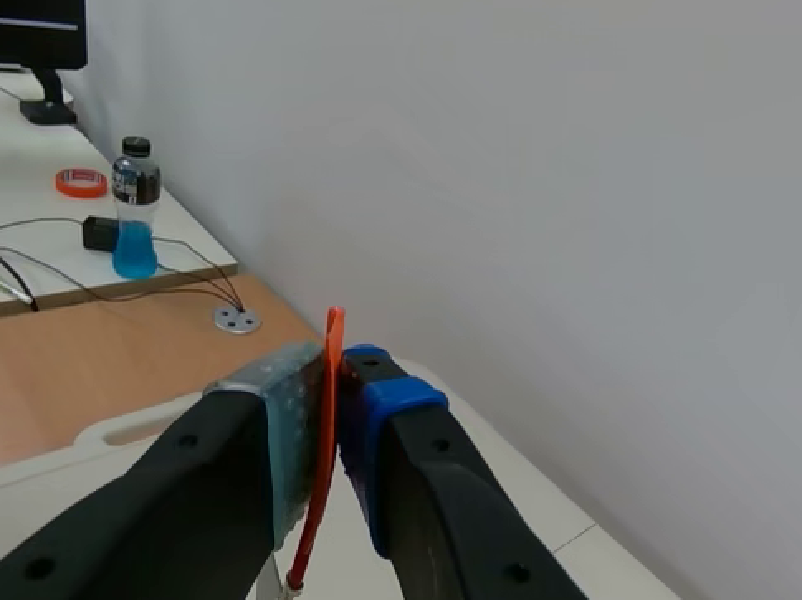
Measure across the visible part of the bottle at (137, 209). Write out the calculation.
Actual size ~ 22.3 cm
Opposite edges: (137, 138), (137, 278)
Size in pixels = 278 - 138 = 140 px
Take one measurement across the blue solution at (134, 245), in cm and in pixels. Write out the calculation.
Actual size ~ 8.9 cm
Opposite edges: (134, 222), (134, 278)
Size in pixels = 278 - 222 = 56 px
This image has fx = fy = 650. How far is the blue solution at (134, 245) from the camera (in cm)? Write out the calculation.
Depth = focal length * actual size / size in pixels = 650 * 8.9 / 56 = 103.3 cm
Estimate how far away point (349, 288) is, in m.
0.963
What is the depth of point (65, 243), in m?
1.062
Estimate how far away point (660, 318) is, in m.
0.625
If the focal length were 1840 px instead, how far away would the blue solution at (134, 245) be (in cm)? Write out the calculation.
Depth = focal length * actual size / size in pixels = 1840 * 8.9 / 56 = 292.4 cm
